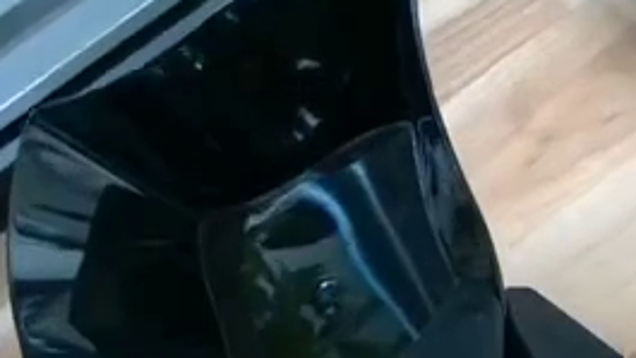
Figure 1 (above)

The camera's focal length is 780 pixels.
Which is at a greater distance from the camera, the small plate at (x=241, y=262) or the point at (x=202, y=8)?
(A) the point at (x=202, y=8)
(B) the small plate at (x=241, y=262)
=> (A) the point at (x=202, y=8)
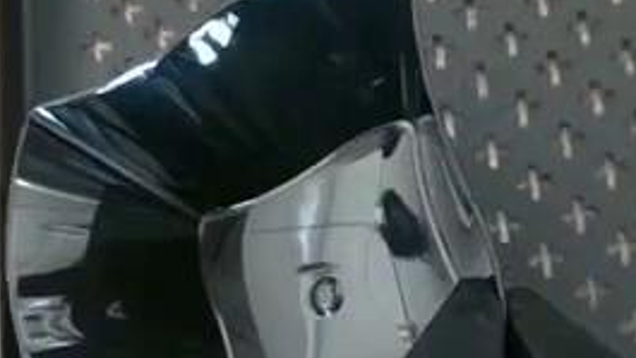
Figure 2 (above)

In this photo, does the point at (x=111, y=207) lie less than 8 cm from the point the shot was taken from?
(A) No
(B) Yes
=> (A) No
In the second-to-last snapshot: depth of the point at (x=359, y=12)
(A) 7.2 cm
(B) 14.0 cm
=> (B) 14.0 cm
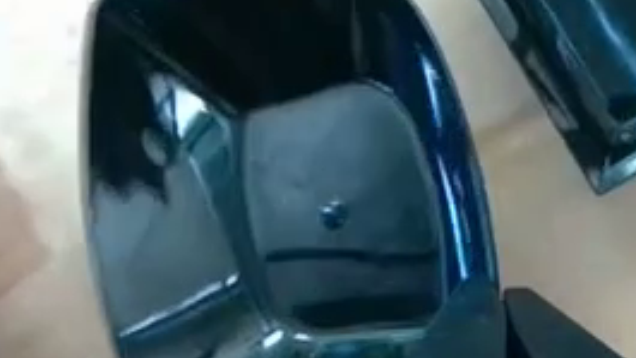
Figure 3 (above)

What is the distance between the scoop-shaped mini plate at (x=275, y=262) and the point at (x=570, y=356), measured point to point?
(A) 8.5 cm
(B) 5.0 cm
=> (A) 8.5 cm
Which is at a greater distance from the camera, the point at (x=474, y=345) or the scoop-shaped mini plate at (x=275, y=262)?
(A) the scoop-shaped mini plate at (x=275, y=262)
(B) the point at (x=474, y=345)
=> (A) the scoop-shaped mini plate at (x=275, y=262)
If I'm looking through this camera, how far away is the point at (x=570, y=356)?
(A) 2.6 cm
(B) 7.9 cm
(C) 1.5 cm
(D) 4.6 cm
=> (B) 7.9 cm
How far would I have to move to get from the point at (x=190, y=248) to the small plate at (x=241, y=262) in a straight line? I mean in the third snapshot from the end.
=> 1.1 cm.
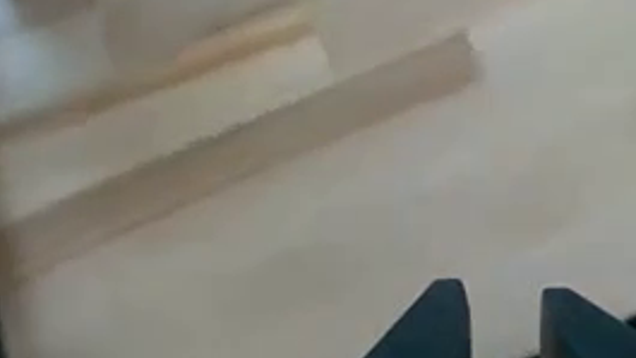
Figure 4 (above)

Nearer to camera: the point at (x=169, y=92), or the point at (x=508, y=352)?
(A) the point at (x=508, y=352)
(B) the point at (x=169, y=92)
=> (A) the point at (x=508, y=352)
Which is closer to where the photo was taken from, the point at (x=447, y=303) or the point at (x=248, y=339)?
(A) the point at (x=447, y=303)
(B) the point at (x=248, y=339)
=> (A) the point at (x=447, y=303)
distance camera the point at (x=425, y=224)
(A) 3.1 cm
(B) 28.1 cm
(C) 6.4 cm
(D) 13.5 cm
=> (B) 28.1 cm
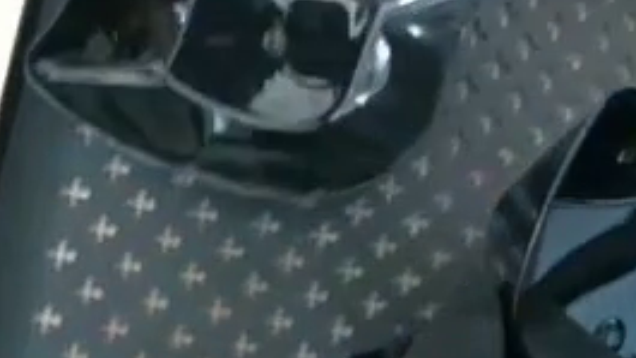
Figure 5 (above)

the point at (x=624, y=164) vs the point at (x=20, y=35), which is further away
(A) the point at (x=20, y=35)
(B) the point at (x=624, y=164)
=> (A) the point at (x=20, y=35)
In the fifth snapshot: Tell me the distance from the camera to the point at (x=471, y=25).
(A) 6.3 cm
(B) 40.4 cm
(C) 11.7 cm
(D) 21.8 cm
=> (D) 21.8 cm
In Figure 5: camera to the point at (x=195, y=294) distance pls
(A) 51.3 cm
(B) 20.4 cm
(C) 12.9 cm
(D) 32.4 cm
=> (B) 20.4 cm
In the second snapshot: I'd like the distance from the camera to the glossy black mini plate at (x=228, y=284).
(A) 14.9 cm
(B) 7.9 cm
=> (A) 14.9 cm
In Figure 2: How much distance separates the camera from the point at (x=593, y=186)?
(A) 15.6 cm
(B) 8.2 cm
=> (A) 15.6 cm
